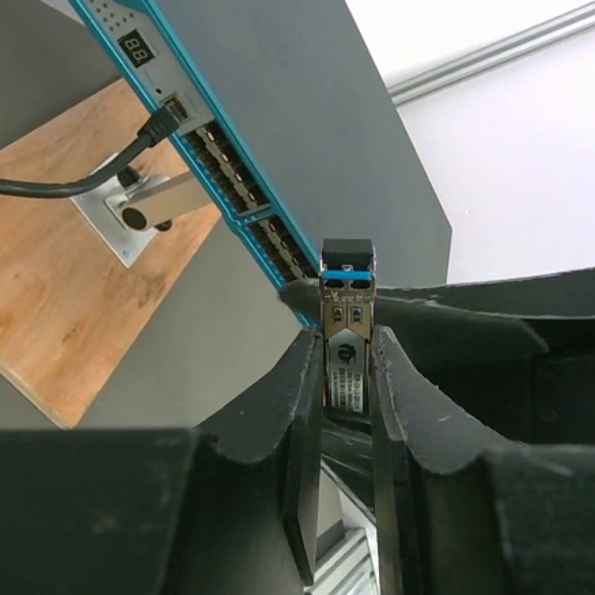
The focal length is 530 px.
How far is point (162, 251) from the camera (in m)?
0.64
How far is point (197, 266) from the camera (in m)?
0.71
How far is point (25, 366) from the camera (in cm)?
45.1
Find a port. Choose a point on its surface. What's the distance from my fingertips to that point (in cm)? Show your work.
Where the fingertips would meet: pixel (345, 338), depth ≈ 14.9 cm
Port: pixel (213, 147), depth ≈ 30.5 cm
Forward = object depth - fingertip depth = 30.5 - 14.9 = 15.6 cm
Right of the fingertips ≈ -7.5 cm
Down from the fingertips ≈ -9.0 cm
Distance = sqrt(forward^2 + right^2 + down^2) = sqrt(15.6^2 + (-7.5)^2 + (-9.0)^2) = 19.5 cm
